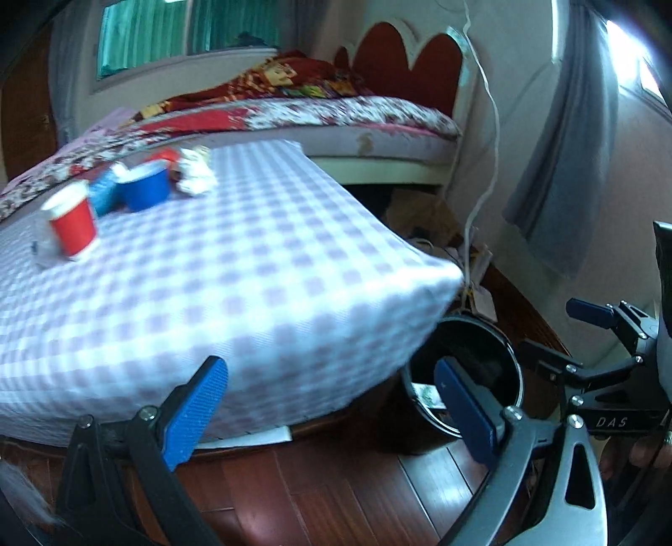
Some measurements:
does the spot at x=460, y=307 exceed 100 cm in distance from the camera no
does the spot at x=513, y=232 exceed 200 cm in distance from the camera no
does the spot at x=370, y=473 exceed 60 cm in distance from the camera no
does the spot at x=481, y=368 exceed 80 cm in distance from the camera no
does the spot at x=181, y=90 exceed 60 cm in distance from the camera yes
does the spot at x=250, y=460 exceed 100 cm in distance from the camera no
